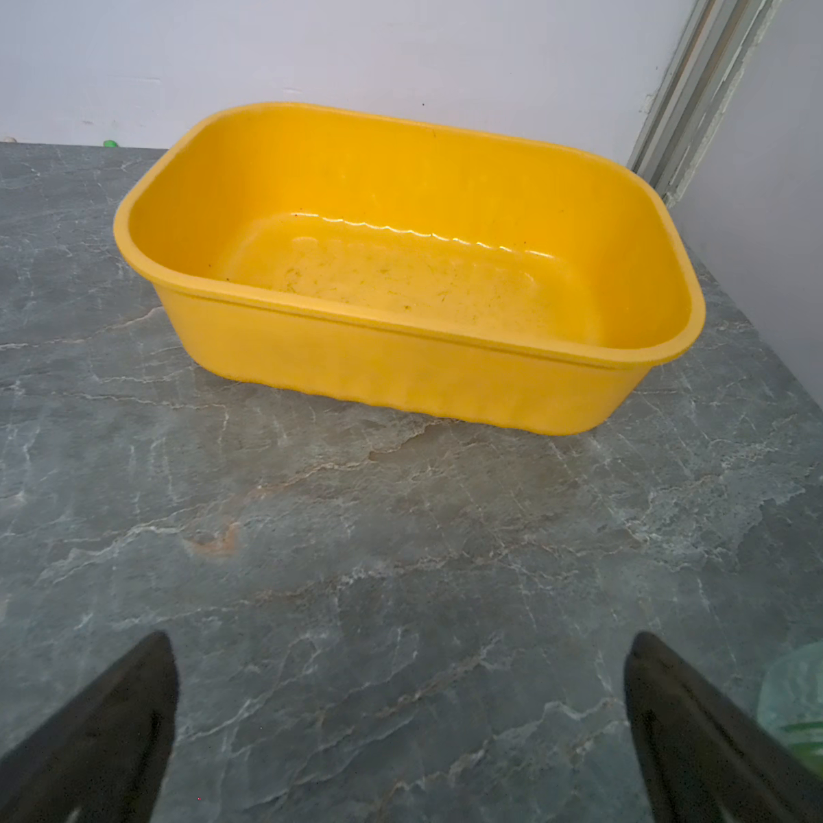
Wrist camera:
Q1. Tell me how the hand must move, in its own frame, to be at the yellow storage box near (381, 261). Measure in centimetres.
A1. Left by 1.1 cm, then up by 3.2 cm, then forward by 23.4 cm.

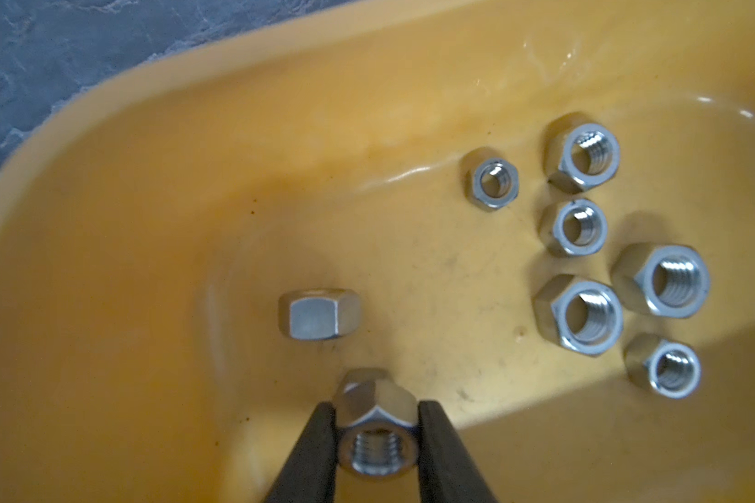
Q2. Tell me how the hand must move, in its own frame, to be at the nut near (659, 274). Measure in centimetres.
A2. Right by 10.4 cm, then up by 2.8 cm, then forward by 3.2 cm.

